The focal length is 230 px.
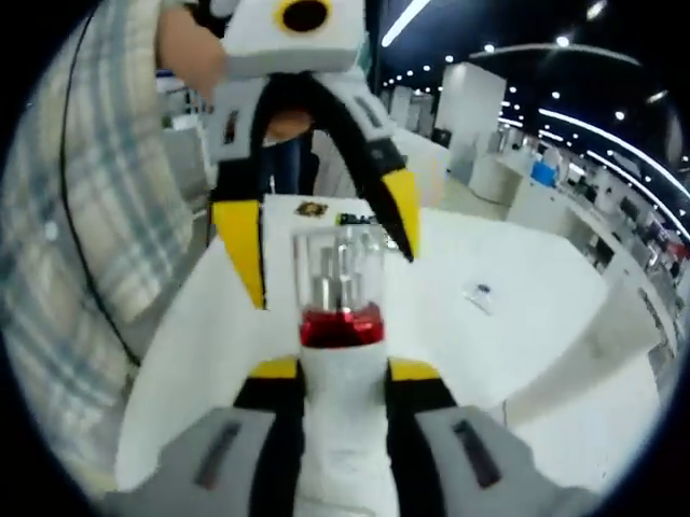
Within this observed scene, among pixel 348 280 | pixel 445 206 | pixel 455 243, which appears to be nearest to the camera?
pixel 348 280

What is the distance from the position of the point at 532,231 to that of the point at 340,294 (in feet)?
2.604

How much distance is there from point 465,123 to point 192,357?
476.1 cm

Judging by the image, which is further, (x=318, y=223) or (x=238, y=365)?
(x=318, y=223)

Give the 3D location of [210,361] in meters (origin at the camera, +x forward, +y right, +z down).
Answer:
(0.184, -0.139, 0.108)

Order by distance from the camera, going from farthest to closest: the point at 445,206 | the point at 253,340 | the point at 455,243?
1. the point at 445,206
2. the point at 455,243
3. the point at 253,340

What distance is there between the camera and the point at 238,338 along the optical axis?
0.213 m

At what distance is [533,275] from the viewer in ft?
1.182

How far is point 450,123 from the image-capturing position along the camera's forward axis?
11.592 feet

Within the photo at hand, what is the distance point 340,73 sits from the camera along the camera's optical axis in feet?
0.346

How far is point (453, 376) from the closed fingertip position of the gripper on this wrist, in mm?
145

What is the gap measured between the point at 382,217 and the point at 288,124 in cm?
9.2

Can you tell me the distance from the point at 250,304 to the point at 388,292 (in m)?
0.178

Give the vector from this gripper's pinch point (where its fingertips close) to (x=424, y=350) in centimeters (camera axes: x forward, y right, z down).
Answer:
(9.7, 7.6, 4.9)

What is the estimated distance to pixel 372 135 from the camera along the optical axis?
4.11 inches

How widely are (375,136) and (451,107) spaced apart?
4852 mm

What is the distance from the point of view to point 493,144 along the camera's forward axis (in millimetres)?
2721

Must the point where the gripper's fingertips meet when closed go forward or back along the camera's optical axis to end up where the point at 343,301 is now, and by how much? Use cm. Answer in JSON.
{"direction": "back", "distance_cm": 4.5}

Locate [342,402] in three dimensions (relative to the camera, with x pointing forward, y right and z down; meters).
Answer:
(0.088, -0.001, 0.067)

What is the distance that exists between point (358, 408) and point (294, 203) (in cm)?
45.5

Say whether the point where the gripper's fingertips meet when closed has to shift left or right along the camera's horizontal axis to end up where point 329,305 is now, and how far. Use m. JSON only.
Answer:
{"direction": "left", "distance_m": 0.017}

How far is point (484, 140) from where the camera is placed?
2898 millimetres

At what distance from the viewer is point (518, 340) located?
0.231m

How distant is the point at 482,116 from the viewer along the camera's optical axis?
3.135 m

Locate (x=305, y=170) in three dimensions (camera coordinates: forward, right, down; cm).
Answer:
(139.4, -26.2, -56.7)

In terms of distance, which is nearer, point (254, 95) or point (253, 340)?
point (254, 95)
